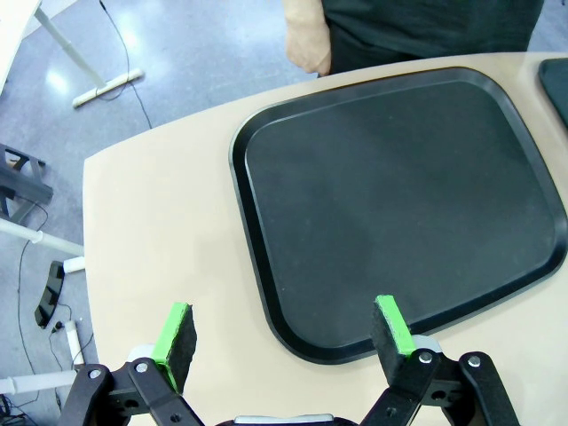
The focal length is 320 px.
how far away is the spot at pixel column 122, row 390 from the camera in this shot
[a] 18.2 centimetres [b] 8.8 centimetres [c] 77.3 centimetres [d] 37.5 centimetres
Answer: b
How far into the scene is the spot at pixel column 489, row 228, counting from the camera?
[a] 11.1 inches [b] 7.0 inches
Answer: a
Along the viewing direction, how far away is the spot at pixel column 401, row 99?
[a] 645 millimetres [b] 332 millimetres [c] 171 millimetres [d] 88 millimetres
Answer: b
